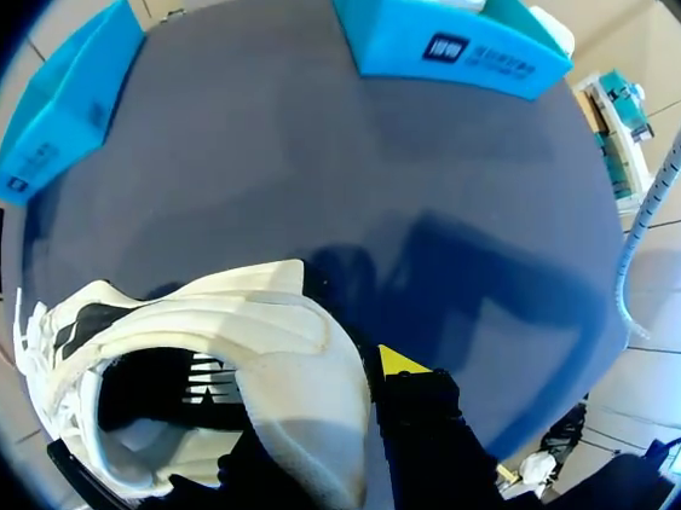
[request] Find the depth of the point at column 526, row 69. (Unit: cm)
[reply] 24.1 cm
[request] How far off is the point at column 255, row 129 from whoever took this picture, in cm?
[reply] 26.4 cm
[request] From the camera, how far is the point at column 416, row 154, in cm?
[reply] 28.4 cm
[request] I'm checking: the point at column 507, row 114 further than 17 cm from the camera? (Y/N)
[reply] Y
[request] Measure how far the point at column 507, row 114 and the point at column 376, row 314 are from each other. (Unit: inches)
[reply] 15.5 in
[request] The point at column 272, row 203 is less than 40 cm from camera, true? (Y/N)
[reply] Y
